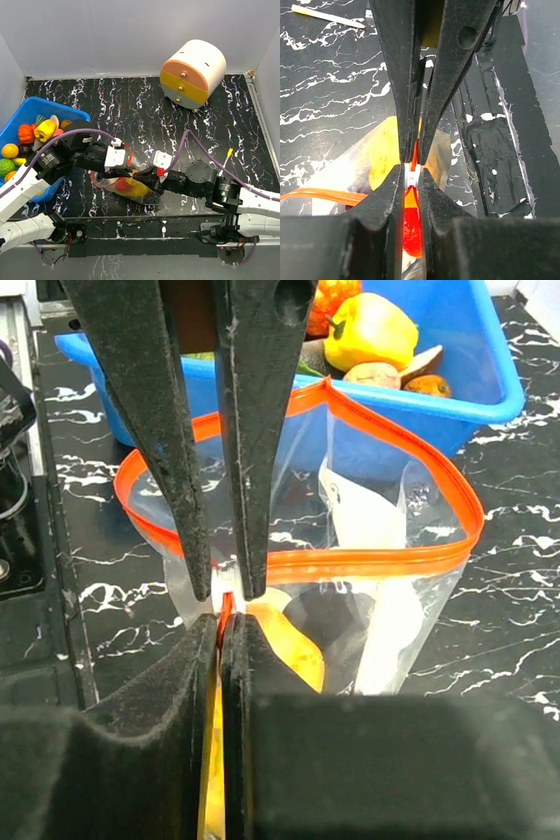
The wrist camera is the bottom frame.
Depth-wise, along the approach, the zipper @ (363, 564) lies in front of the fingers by 2.6 cm.
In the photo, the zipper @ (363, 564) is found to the right of the gripper.
